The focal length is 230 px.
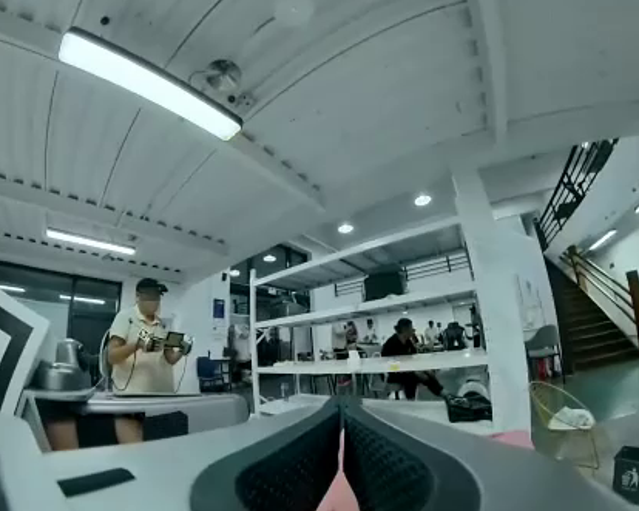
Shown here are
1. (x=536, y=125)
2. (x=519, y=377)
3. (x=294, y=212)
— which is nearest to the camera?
(x=519, y=377)

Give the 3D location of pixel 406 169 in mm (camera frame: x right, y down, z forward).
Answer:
(819, -858, 2143)

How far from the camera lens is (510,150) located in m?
1.59

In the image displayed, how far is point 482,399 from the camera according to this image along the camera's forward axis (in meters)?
1.09

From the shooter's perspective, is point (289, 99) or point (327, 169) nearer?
point (289, 99)

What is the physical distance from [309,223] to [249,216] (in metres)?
0.84

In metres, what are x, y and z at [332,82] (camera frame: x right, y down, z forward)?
(0.062, -1.202, 1.476)

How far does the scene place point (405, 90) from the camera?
1.50m

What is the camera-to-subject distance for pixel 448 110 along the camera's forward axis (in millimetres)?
1612

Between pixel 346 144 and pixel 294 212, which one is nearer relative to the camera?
pixel 346 144

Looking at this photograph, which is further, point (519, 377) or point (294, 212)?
point (294, 212)

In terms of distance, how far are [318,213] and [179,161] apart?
4.989 feet

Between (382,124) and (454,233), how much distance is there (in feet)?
3.58

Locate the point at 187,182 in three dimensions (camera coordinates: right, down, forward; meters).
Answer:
(-1.361, -0.775, 2.299)

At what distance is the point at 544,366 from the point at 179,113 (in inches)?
181.03

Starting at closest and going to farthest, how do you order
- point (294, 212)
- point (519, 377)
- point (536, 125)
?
point (519, 377)
point (536, 125)
point (294, 212)

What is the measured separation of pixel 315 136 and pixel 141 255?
3.69 m

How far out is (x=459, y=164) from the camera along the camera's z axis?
181.4cm

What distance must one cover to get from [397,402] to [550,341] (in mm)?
2052

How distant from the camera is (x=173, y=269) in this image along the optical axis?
4481 mm

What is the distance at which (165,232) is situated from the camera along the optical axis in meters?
3.00

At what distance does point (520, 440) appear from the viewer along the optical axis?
0.35 metres

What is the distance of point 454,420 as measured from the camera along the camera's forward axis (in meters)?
0.98
